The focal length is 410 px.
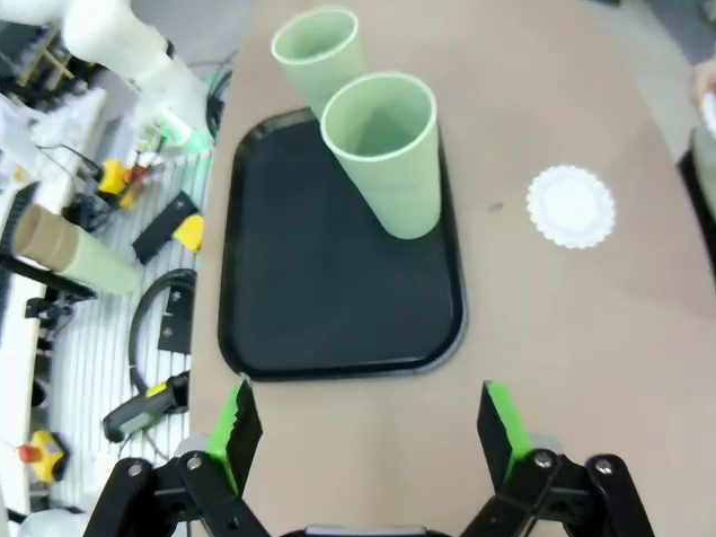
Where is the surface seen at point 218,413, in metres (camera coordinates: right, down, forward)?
(-0.152, 0.156, 0.407)

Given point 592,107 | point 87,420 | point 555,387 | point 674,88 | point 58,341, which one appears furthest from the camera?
point 674,88

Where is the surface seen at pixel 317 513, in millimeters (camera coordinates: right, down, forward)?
(-40, 236, 345)

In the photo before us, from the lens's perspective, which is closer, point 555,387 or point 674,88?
point 555,387

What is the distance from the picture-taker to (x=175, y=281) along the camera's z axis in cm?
64.2

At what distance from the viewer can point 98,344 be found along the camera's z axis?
0.67 meters

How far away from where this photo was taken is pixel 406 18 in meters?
0.55

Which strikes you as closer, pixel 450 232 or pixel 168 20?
pixel 450 232

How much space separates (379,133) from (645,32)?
6.845 ft

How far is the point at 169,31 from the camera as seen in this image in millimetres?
2394

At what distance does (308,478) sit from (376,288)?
0.20 m

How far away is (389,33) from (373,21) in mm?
45

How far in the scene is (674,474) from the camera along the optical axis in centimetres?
26.6

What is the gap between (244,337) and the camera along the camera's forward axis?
0.43 m

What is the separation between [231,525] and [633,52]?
217.2 cm

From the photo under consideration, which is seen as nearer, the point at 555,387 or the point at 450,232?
the point at 555,387

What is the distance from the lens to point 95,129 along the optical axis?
2.853ft

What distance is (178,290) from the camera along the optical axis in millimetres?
639

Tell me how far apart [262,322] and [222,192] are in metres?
0.19

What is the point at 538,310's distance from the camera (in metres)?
0.36

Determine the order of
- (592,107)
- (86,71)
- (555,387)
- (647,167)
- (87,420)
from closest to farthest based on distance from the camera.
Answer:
(555,387) → (647,167) → (592,107) → (87,420) → (86,71)

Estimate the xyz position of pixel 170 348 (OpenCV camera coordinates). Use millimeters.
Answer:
(-303, 127, 607)

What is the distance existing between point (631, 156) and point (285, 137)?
1.409 feet
